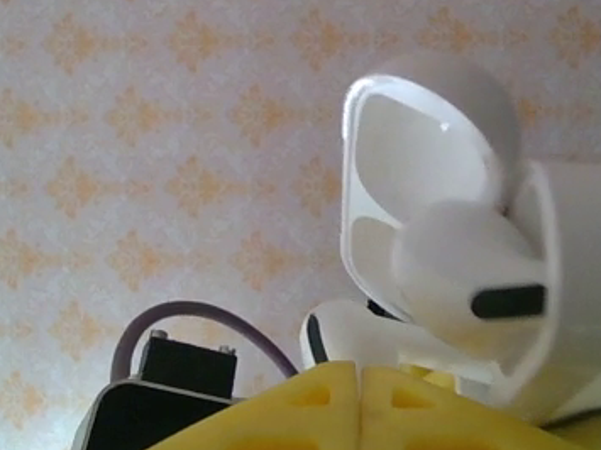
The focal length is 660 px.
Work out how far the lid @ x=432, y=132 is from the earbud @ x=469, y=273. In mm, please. Somewhere around 20 millimeters.
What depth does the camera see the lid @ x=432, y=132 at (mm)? Approximately 79 millimeters.
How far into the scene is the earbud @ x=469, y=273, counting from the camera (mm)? The earbud @ x=469, y=273 sits about 66 millimeters away.
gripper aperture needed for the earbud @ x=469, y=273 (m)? Approximately 0.017 meters.
